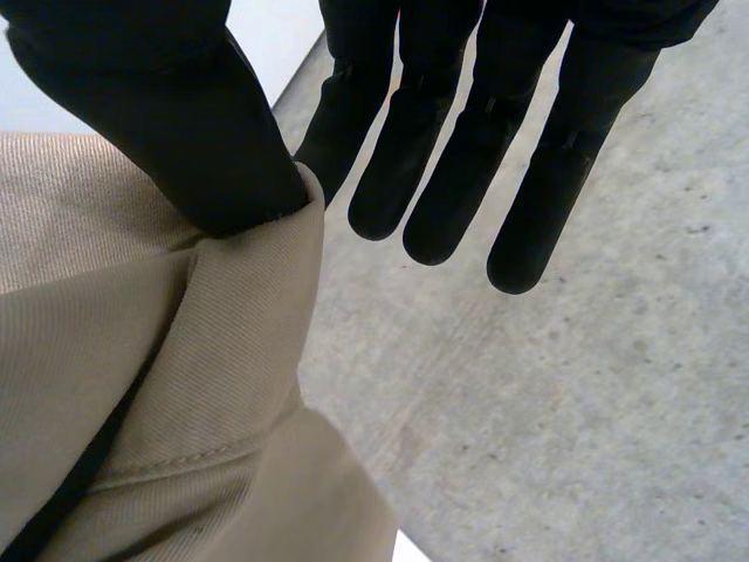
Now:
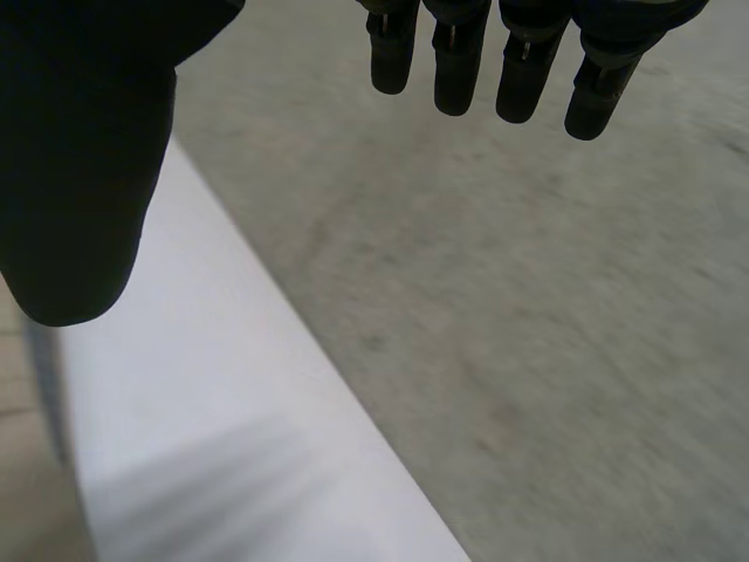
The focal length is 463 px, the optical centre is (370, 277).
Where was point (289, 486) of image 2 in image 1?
out of view
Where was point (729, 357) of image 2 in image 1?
out of view
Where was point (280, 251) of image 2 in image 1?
[370, 466]
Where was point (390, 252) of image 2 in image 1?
[490, 448]
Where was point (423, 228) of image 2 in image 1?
[518, 418]
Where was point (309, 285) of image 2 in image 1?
[410, 498]
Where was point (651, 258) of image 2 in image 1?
out of view
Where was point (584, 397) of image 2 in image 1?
out of view
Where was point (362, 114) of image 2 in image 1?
[423, 313]
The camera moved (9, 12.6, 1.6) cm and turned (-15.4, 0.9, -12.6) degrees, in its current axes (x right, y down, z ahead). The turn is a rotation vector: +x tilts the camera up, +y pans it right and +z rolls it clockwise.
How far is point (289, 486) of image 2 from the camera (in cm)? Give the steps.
Match in image 1: out of view, so can't triangulate
Estimated depth ~ 48.2 cm
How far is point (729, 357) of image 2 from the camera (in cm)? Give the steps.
Match in image 1: out of view, so can't triangulate
Estimated depth ~ 51.2 cm
